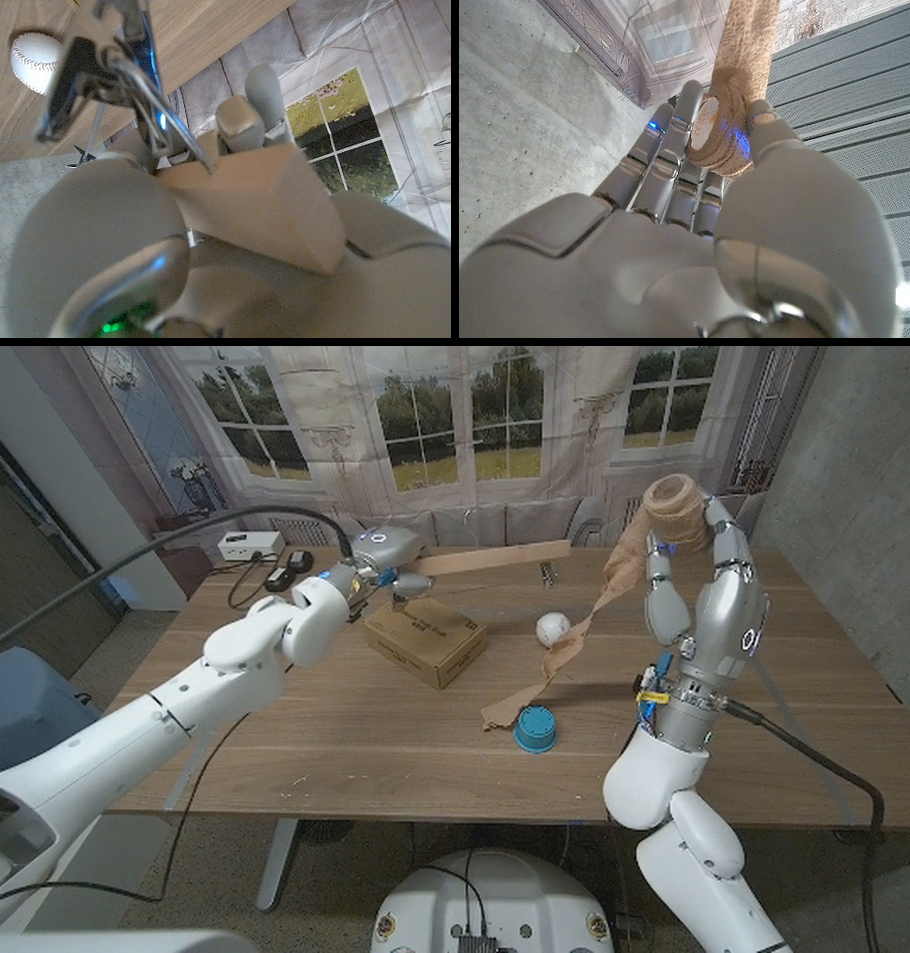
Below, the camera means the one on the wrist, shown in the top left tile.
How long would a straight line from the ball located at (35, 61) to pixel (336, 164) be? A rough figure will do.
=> Close to 0.50 m.
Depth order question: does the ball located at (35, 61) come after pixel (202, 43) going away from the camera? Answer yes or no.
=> no
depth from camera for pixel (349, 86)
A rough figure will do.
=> It's about 0.40 m away.
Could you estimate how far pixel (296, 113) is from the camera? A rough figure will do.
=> It's 0.47 m away.
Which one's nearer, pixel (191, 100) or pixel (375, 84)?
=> Should be pixel (375, 84).
